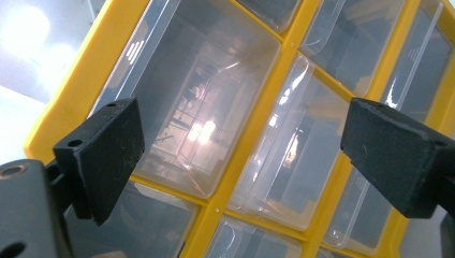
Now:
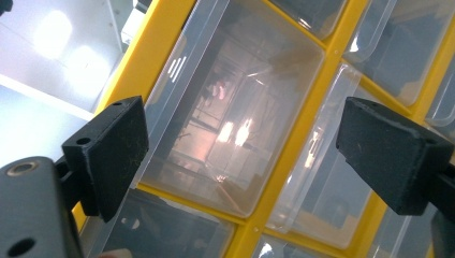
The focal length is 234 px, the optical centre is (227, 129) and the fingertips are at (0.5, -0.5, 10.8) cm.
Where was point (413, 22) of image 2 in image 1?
[369, 24]
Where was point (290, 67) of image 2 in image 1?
[253, 60]
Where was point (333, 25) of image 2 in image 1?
[289, 19]
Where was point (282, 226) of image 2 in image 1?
[241, 206]
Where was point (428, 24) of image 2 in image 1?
[381, 25]
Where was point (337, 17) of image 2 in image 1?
[293, 12]
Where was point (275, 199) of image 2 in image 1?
[235, 182]
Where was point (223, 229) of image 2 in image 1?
[186, 210]
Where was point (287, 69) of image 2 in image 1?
[251, 62]
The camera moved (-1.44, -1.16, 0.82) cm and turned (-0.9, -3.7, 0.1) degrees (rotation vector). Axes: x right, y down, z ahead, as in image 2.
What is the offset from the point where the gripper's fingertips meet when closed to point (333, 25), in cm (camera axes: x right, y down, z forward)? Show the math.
Same point in image 1: (289, 19)
Lens distortion: small
Corrected for the turn = (289, 19) rotated by (0.9, 3.7, -0.1) degrees = (306, 12)
Parallax in x = 306 - 333 = -27 px
Pixels from centre = 306 - 227 = 79 px
Depth = (focal length * move right - pixels from centre * move ahead) / parallax = (234 * (-1.44) - 79 * 0.82) / (-27) = (-336.96 - 64.78) / (-27) = -401.74 / (-27) = 14.9 cm
Right of the camera = (x - centre x) * depth / focal length = (333 - 227) * 14.9 / 234 = 6.7 cm
Down from the camera = (y - centre y) * depth / focal length = (25 - 129) * 14.9 / 234 = -6.6 cm
From the fingertips = (right, down, depth) - fingertips = (6.7, -6.6, 14.9) - (0.5, -0.5, 10.8) = (6.2, -6.1, 4.1) cm
Is that point where the fingertips would close? no
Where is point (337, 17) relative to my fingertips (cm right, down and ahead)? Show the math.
Same point in image 1: (293, 12)
Lens distortion: small
Corrected for the turn = (293, 12) rotated by (0.9, 3.7, -0.1) degrees = (310, 5)
Parallax in x = 310 - 337 = -27 px
Pixels from centre = 310 - 227 = 83 px
Depth = (focal length * move right - pixels from centre * move ahead) / parallax = (234 * (-1.44) - 83 * 0.82) / (-27) = (-336.96 - 68.06) / (-27) = -405.02 / (-27) = 15.0 cm
Right of the camera = (x - centre x) * depth / focal length = (337 - 227) * 15.0 / 234 = 7.1 cm
Down from the camera = (y - centre y) * depth / focal length = (17 - 129) * 15.0 / 234 = -7.2 cm
From the fingertips = (right, down, depth) - fingertips = (7.1, -7.2, 15.0) - (0.5, -0.5, 10.8) = (6.6, -6.7, 4.2) cm
Is that point where the fingertips would close? no
